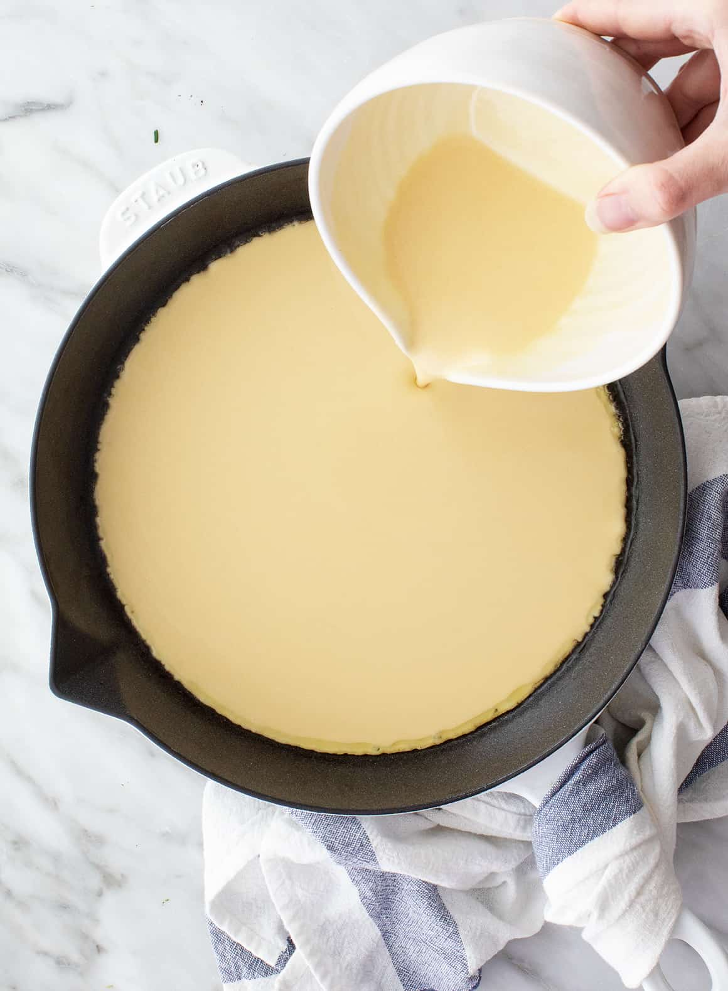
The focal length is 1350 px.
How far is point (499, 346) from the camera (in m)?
0.510
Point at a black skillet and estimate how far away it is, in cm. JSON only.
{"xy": [195, 725], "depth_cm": 57.2}
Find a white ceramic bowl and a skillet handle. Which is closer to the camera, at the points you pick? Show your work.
White ceramic bowl: at (573, 133), depth ≈ 45.8 cm
Skillet handle: at (162, 195), depth ≈ 55.1 cm
Compare the depths: 45.8 < 55.1
Answer: white ceramic bowl
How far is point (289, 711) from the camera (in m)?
0.573
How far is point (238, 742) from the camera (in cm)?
57.4
